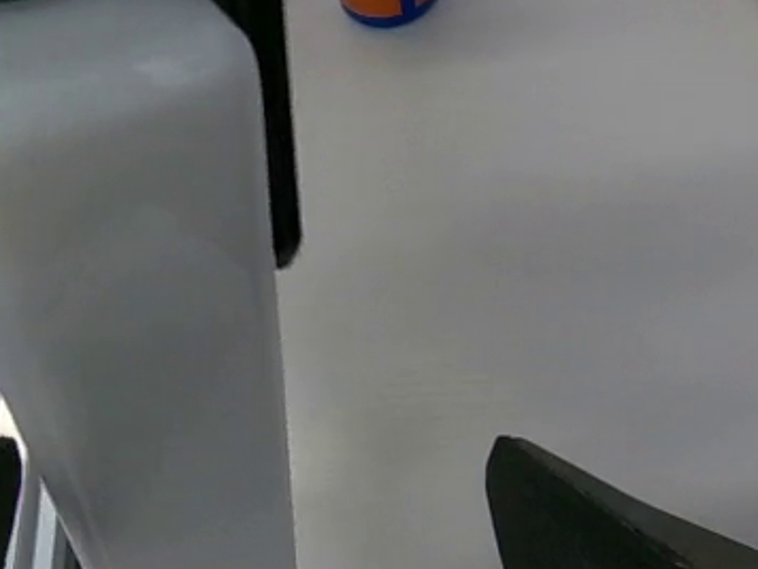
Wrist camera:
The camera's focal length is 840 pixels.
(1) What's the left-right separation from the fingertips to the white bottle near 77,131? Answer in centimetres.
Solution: left: 2.0 centimetres
